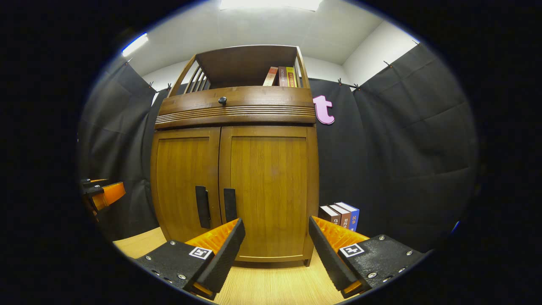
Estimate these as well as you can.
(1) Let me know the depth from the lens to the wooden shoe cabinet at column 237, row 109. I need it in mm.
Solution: 392
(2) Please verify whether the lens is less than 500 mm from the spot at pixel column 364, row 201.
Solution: No
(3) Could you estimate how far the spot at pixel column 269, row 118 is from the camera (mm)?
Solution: 389
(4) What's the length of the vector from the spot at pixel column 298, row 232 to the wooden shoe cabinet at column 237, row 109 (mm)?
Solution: 474
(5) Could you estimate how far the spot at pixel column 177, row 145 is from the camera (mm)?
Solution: 371
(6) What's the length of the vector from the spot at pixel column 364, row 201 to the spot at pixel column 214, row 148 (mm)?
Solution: 1147
